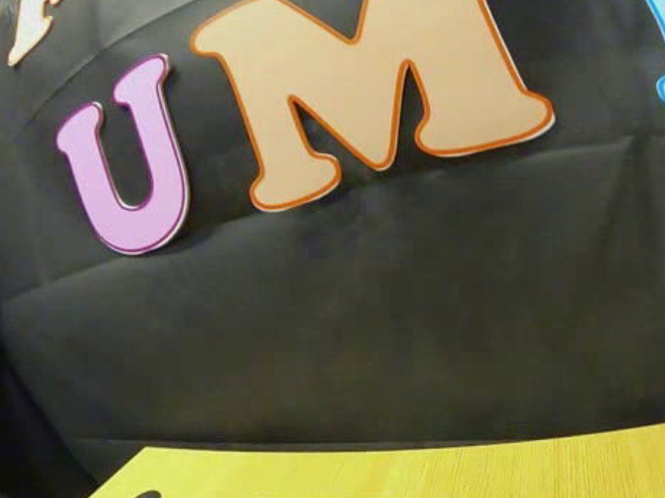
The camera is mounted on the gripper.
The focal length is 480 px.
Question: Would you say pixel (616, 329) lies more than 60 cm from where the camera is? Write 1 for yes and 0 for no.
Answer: 0

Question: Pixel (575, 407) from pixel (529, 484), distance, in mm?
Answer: About 144 mm apart.

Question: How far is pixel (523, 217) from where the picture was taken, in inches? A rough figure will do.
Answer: Roughly 19 in.

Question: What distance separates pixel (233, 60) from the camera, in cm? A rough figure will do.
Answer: I'd estimate 57 cm.

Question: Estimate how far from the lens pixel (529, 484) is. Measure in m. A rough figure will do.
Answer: Roughly 0.38 m from the viewpoint.

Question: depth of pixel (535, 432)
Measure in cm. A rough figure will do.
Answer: It's 50 cm away.

